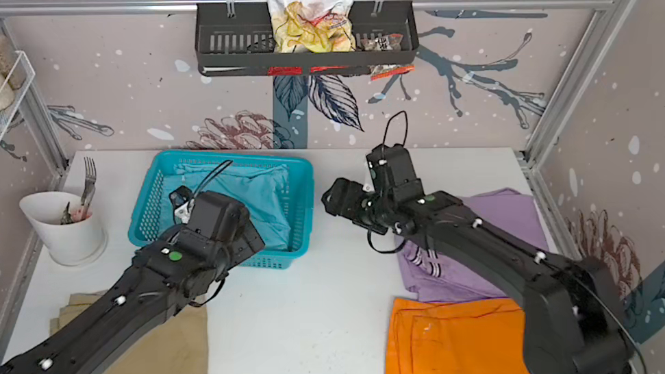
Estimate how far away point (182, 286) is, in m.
0.579
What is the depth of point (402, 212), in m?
0.704
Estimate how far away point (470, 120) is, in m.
1.226
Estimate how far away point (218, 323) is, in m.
0.948
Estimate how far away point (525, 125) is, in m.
1.233
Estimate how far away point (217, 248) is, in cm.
65.3
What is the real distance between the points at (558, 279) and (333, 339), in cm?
49.4
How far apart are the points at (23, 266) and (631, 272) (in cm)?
124.6
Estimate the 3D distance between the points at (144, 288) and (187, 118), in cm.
72.7
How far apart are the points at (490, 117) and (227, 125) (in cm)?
64.6
